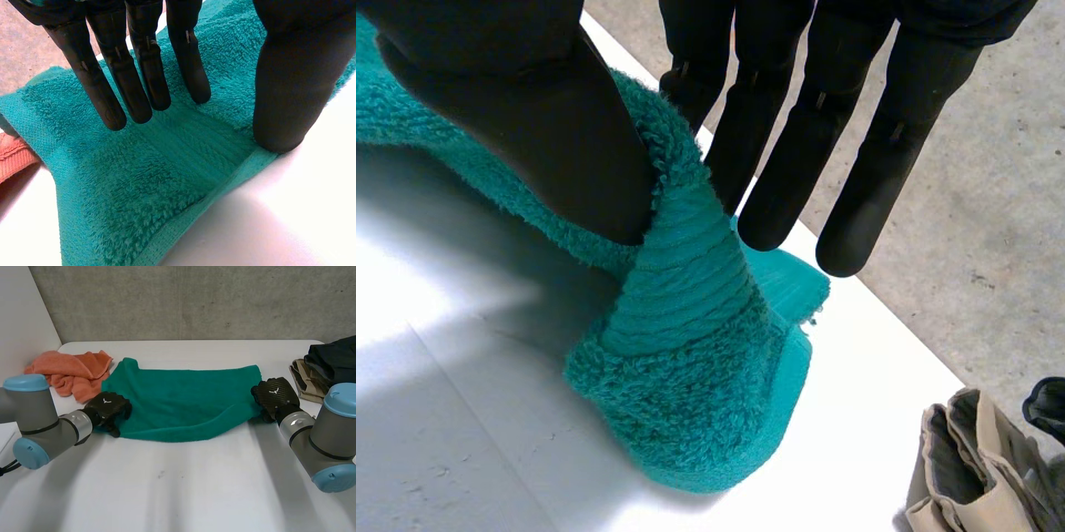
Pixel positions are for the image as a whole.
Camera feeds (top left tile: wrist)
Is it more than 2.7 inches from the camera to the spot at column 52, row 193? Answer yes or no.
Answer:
yes
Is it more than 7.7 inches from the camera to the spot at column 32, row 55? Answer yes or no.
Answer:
yes
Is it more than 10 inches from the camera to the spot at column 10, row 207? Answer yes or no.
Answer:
no
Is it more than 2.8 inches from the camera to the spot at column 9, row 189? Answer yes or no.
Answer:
yes
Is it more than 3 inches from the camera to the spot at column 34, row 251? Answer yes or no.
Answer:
yes
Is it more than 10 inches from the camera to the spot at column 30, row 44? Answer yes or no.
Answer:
yes
